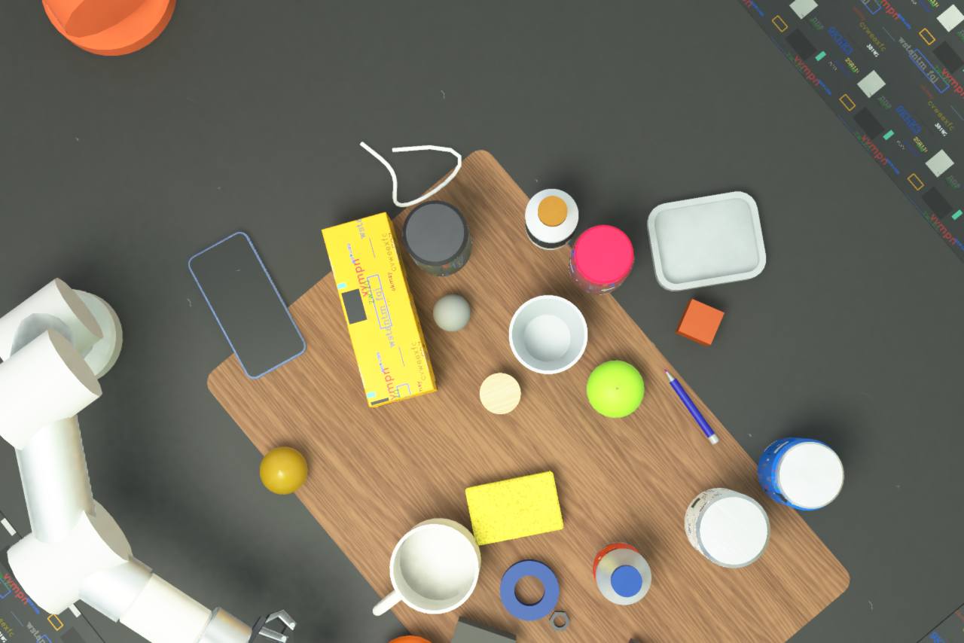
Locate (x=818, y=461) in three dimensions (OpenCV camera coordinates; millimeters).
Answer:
(331, 138, 1496)

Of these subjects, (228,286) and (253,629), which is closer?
(253,629)

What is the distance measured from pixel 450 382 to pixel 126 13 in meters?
0.512

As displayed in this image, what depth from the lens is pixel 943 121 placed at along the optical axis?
228.2cm

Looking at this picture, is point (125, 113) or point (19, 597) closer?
point (125, 113)

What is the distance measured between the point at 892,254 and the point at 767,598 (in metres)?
0.389

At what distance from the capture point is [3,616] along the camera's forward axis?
227.2 centimetres

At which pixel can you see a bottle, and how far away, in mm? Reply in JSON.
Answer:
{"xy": [551, 219], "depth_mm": 1517}

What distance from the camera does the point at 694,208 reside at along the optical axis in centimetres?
162.6

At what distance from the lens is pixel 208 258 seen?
163.0cm

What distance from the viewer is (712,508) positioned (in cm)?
149.9

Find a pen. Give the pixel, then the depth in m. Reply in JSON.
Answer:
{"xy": [692, 408], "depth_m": 1.607}

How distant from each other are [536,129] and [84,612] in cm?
70.8

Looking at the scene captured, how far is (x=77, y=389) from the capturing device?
52.65 inches

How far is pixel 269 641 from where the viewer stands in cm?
161.2

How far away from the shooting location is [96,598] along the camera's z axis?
1.390 m

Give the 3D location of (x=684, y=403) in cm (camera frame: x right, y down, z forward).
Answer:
(21.5, 8.7, 160.9)

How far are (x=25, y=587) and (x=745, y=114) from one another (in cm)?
87.7

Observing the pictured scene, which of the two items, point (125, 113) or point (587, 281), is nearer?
point (587, 281)
